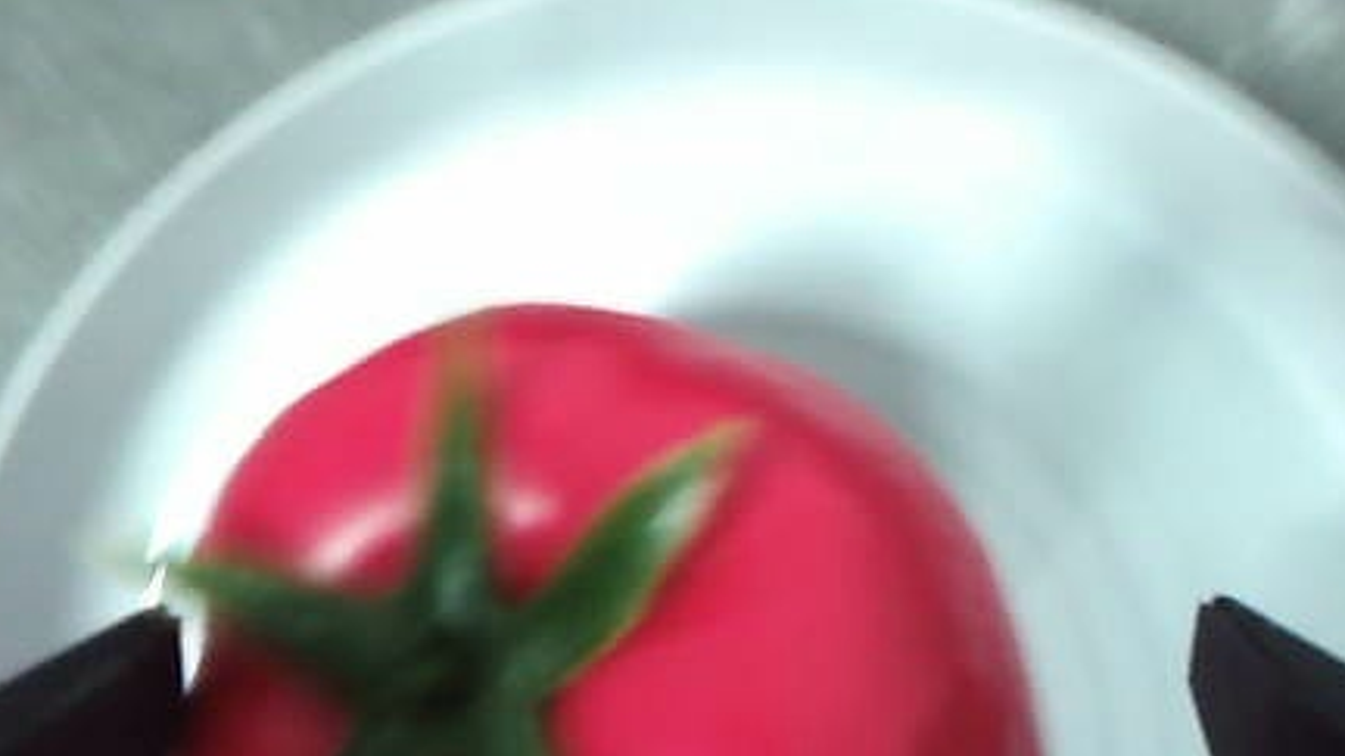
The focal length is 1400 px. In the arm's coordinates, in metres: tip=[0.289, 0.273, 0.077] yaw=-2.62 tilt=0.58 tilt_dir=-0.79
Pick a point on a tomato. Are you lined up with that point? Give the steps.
Tomato: pixel (608, 692)
Spot straight below the gripper: (702, 647)
Error right in the picture ≈ -0.004 m
Error up in the picture ≈ -0.002 m
Picture right, in the arm's axes = (cos(yaw), sin(yaw)) = (cos(-2.62), sin(-2.62)) = (-0.867, -0.498)
Picture up, in the arm's axes = (-sin(yaw), cos(yaw)) = (0.498, -0.867)
Move = error right × picture right + error up × picture up = -0.004 × (-0.867, -0.498) + (-0.002) × (0.498, -0.867) = (0.002, 0.004) m
Target = tip + move = (0.289, 0.273) + (0.002, 0.004) = (0.291, 0.277) m
Length of the move = √(0.002² + 0.004²) = 0.004 m
Lined up (within 0.02 m)? 0.004 < 0.02, so yes
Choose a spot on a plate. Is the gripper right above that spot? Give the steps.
Plate: pixel (1228, 284)
Spot straight below the gripper: (702, 647)
Error right in the picture ≈ 0.054 m
Error up in the picture ≈ 0.040 m
Picture right, in the arm's axes = (cos(yaw), sin(yaw)) = (cos(-2.62), sin(-2.62)) = (-0.867, -0.498)
Picture up, in the arm's axes = (-sin(yaw), cos(yaw)) = (0.498, -0.867)
Move = error right × picture right + error up × picture up = 0.054 × (-0.867, -0.498) + 0.040 × (0.498, -0.867) = (-0.027, -0.062) m
Target = tip + move = (0.289, 0.273) + (-0.027, -0.062) = (0.262, 0.211) m
Length of the move = √((-0.027)² + (-0.062)²) = 0.068 m
Lined up (within 0.02 m)? 0.068 ≥ 0.02, so no
